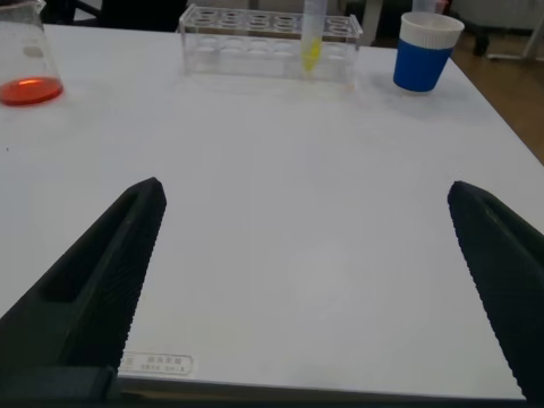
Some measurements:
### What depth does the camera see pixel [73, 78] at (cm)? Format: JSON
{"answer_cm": 49.6}

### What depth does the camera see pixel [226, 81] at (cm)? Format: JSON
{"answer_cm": 51.2}

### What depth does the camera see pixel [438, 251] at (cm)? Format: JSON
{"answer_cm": 29.9}

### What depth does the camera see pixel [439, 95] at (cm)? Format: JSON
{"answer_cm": 50.7}

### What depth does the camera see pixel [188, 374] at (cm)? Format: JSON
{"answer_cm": 21.6}

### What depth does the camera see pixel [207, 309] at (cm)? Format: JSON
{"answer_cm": 24.9}

